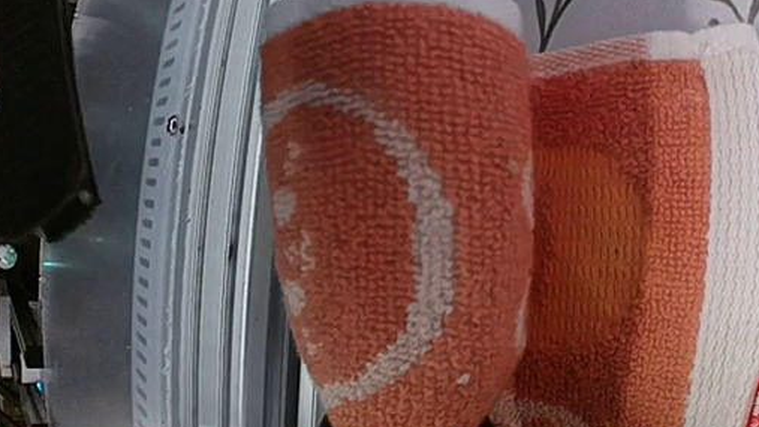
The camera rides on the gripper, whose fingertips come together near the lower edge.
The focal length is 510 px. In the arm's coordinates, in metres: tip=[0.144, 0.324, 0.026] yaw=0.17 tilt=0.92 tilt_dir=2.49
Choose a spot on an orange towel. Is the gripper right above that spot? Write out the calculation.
Orange towel: pixel (395, 111)
Spot straight below the gripper: (475, 390)
Offset right in the picture ≈ 0.023 m (as if seen from straight overhead; perspective puts the point's pixel left of the landing spot)
Offset up in the picture ≈ 0.052 m
Picture right, in the arm's axes = (cos(yaw), sin(yaw)) = (cos(0.17), sin(0.17)) = (0.986, 0.169)
Picture up, in the arm's axes = (-sin(yaw), cos(yaw)) = (-0.169, 0.986)
Move = offset right · picture right + offset up · picture up = 0.023 · (0.986, 0.169) + 0.052 · (-0.169, 0.986) = (0.014, 0.055) m
Target = tip + move = (0.144, 0.324) + (0.014, 0.055) = (0.158, 0.379) m
Distance to move = √(0.014² + 0.055²) = 0.057 m
Lined up (within 0.02 m)? 0.057 ≥ 0.02, so no
